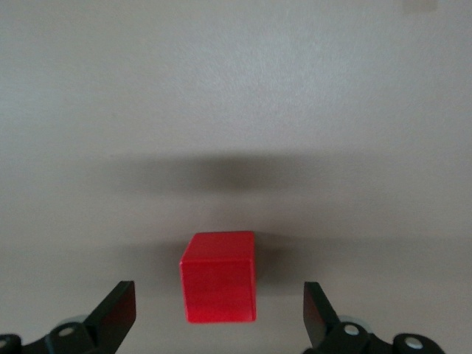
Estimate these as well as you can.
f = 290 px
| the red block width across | 0.046 m. |
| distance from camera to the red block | 0.178 m. |
